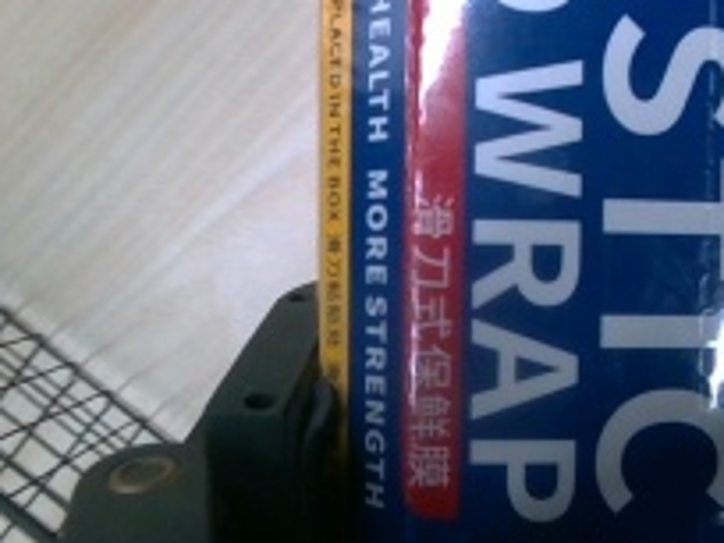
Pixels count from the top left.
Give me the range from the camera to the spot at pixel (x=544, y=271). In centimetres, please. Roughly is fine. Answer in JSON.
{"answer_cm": 7}

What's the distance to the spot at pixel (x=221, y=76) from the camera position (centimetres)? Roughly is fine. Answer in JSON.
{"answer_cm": 24}

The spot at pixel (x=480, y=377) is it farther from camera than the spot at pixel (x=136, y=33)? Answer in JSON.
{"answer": false}

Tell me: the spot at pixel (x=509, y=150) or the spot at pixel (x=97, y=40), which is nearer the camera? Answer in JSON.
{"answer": "spot at pixel (x=509, y=150)"}

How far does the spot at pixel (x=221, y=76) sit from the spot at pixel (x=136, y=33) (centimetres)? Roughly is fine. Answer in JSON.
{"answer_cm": 3}

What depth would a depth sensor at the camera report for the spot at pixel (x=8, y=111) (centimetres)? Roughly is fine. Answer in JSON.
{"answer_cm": 24}

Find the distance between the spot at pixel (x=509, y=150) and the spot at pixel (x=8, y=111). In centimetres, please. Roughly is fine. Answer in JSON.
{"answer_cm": 21}

